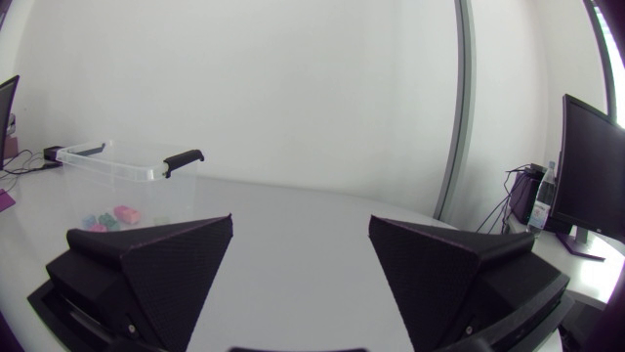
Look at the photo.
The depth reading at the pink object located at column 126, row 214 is 24.8 centimetres.
